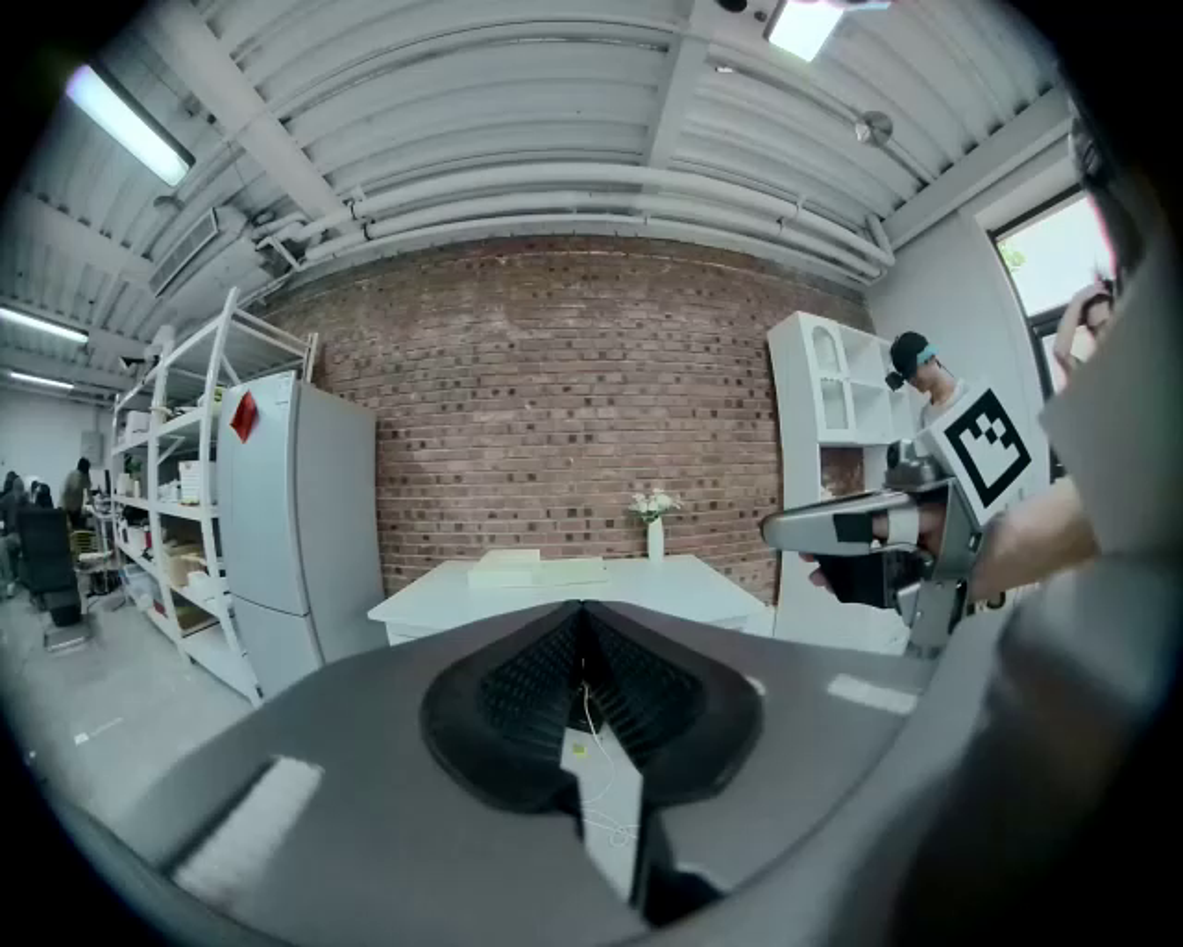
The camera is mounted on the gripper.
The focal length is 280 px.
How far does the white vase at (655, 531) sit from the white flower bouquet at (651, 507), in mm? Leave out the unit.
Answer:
139
